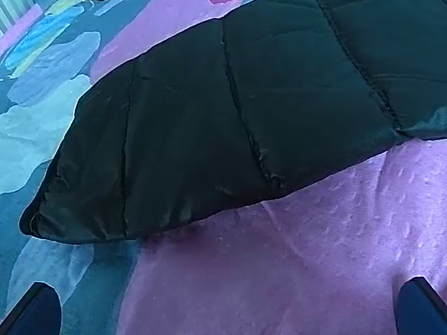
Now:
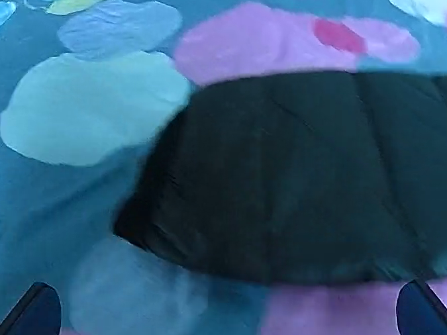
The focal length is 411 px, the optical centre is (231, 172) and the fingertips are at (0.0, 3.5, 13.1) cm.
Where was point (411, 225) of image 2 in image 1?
[253, 137]
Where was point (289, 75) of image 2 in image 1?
[158, 46]
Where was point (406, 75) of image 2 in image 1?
out of view
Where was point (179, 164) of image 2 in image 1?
[64, 160]
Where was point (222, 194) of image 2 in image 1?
[92, 172]
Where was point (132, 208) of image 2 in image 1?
[30, 208]
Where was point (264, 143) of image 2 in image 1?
[127, 114]
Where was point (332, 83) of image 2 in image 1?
[193, 35]
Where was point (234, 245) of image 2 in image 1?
[98, 212]
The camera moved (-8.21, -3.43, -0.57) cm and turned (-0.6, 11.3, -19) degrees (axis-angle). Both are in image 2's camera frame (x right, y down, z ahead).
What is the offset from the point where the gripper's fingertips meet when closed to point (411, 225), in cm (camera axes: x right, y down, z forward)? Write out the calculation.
Match in image 1: (253, 137)
Lens distortion: large, but it has little effect on this depth
Without the rotation = (253, 137) rotated by (0.6, -11.3, 19) degrees = (184, 128)
Disparity in x = 184 − 411 = -227 px
Pixels from centre = 184 − 231 = -47 px
Depth = (focal length × move right − pixels from centre × move ahead) ÷ disparity = (411 × (-8.21) − (-47) × (-0.57)) ÷ (-227) = (-3374.31 − 26.79) ÷ (-227) = -3401.1 ÷ (-227) = 15.0 cm
Right of the camera ≈ 7.1 cm
Down from the camera ≈ 2.1 cm
Offset = (right, down, depth) − fingertips = (7.1, 2.1, 15.0) − (0.0, 3.5, 13.1) = (7.1, -1.4, 1.9) cm
Would the fingertips close on that exact spot? no
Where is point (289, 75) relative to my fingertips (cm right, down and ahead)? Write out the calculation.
Match in image 1: (158, 46)
Lens distortion: small
Without the rotation = (158, 46) rotated by (0.6, -11.3, 19) degrees = (121, 4)
Disparity in x = 121 − 289 = -168 px
Pixels from centre = 121 − 231 = -110 px
Depth = (focal length × move right − pixels from centre × move ahead) ÷ disparity = (411 × (-8.21) − (-110) × (-0.57)) ÷ (-168) = (-3374.31 − 62.7) ÷ (-168) = -3437.01 ÷ (-168) = 20.5 cm
Right of the camera ≈ 2.9 cm
Down from the camera ≈ -5.0 cm
Offset = (right, down, depth) − fingertips = (2.9, -5.0, 20.5) − (0.0, 3.5, 13.1) = (2.9, -8.5, 7.4) cm
Would the fingertips close on that exact spot? no
